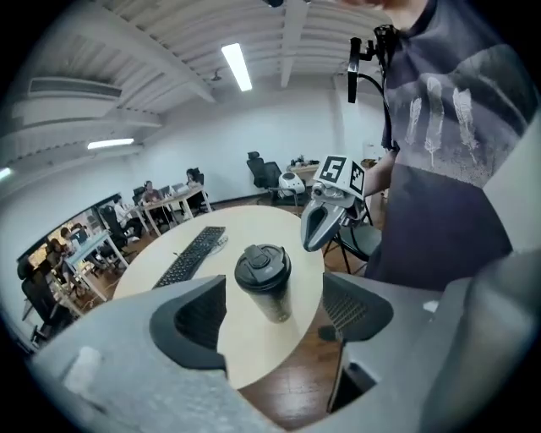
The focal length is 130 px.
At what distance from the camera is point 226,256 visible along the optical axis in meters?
0.459

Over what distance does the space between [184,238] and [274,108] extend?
3128 mm

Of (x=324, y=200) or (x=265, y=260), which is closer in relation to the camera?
(x=265, y=260)

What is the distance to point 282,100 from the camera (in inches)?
91.58

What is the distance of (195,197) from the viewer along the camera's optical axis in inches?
101.01

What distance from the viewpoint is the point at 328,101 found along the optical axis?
2.323 m

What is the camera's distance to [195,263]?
0.419m

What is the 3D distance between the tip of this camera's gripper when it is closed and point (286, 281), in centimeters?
5.9

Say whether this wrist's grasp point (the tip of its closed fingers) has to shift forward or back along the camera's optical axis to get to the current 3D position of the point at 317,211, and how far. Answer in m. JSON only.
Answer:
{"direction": "forward", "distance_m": 0.155}

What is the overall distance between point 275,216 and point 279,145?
2.643 m

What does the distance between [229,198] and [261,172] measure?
3.951 feet

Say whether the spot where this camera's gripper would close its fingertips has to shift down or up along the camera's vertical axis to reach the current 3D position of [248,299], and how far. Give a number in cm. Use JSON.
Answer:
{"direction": "down", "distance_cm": 17.4}

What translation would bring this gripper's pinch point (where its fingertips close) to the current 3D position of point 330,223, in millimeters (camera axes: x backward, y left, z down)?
(-107, -96, -35)

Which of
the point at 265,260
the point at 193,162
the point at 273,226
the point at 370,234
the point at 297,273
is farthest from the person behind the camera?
the point at 193,162

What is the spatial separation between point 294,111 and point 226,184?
2.421 m

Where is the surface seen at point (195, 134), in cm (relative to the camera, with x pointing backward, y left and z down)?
(-251.4, 184.4, -191.8)

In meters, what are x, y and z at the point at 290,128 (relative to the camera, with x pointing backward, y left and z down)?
(-2.616, -0.418, -1.952)

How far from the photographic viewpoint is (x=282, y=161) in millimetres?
2940

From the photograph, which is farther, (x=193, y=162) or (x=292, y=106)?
(x=193, y=162)

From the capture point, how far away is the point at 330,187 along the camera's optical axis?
0.235m

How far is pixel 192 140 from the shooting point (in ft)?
8.435

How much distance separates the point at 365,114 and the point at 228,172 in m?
3.752

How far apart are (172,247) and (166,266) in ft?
0.478

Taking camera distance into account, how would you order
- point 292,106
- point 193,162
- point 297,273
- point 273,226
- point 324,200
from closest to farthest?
point 324,200, point 297,273, point 273,226, point 292,106, point 193,162

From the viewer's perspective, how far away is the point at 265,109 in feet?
7.914

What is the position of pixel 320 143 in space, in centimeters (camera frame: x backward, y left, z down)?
(-275.3, -117.4, -169.9)

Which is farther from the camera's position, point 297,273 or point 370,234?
point 370,234
